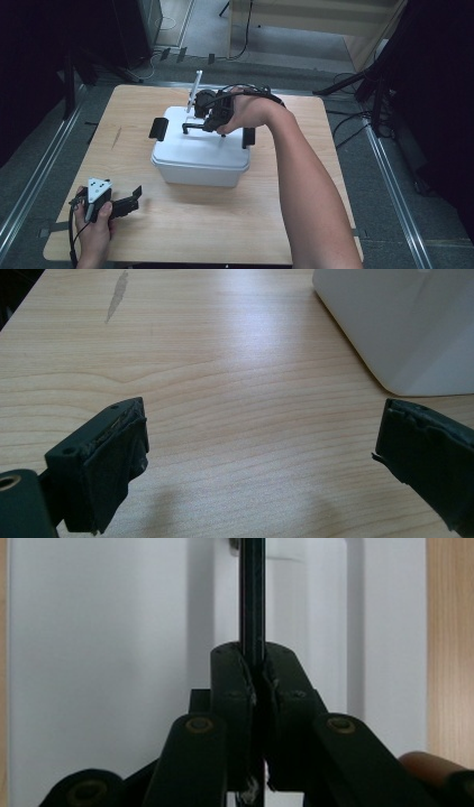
[request] From the camera, how far is the surface at (294,702)? Use a full sentence.
[reply] The estimated depth of the surface at (294,702) from the camera is 82 mm.
[request] What's the range from the camera to the surface at (303,741)? Use a full sentence.
[reply] The estimated depth of the surface at (303,741) from the camera is 82 mm.
[request] For this image, determine the depth of the surface at (358,774). Use a full sentence.
[reply] From where the picture was taken, the surface at (358,774) is about 61 mm away.
[request] what is distance of the surface at (222,737) to the camera
Use a full sentence.
[reply] As far as I can tell, the surface at (222,737) is 71 mm from the camera.
[request] The surface at (454,642) is how far from the camera? Use a full sentence.
[reply] The surface at (454,642) is at a depth of 347 mm.
